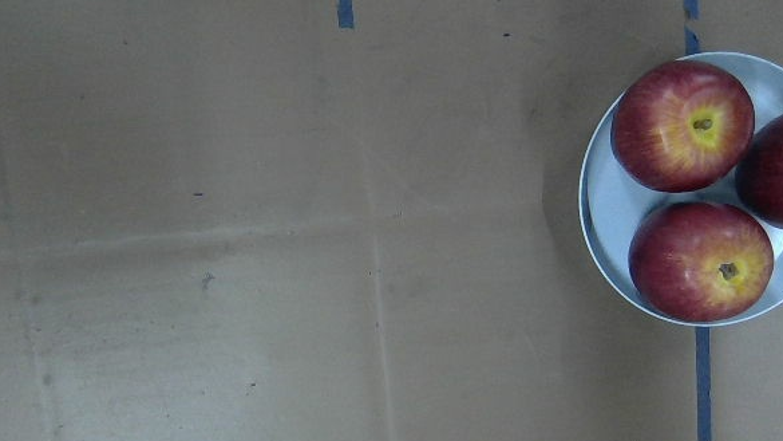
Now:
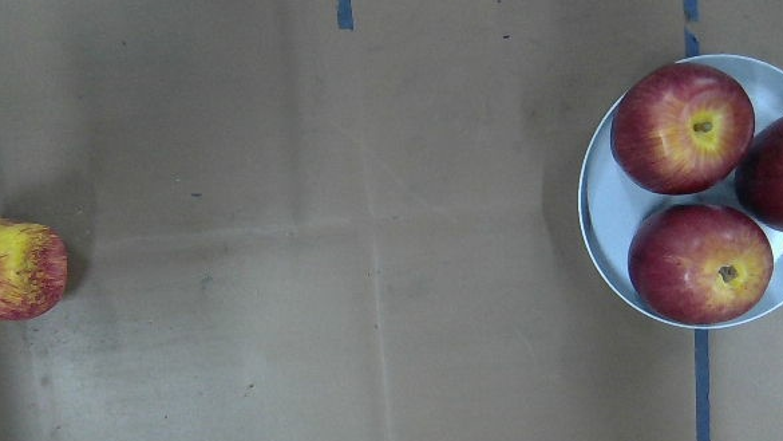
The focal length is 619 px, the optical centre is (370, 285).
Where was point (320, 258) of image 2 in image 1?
[321, 256]
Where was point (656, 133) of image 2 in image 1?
[656, 130]
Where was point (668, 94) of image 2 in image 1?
[668, 92]
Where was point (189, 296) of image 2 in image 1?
[191, 295]
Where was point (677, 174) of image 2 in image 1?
[678, 172]
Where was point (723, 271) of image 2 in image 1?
[723, 268]
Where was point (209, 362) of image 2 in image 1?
[211, 361]
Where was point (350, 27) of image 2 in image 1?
[350, 26]
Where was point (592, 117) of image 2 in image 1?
[592, 115]
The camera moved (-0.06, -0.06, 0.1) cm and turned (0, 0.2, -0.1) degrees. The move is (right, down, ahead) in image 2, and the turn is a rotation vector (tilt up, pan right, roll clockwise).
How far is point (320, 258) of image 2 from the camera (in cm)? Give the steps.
Same point in image 1: (321, 256)
Lens distortion: small
With the camera's turn undone = (321, 256) rotated by (0, -0.2, 0.1) degrees = (319, 256)
Shift in y = 256 - 258 = -2 px, too small to triangulate
Depth by eye: about 44.0 cm
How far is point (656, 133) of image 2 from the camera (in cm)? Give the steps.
Same point in image 1: (656, 130)
Lens distortion: small
With the camera's turn undone = (656, 130) rotated by (0, -0.2, 0.1) degrees = (654, 131)
Shift in x = 654 - 656 = -2 px, too small to triangulate
Depth by eye: about 36.6 cm
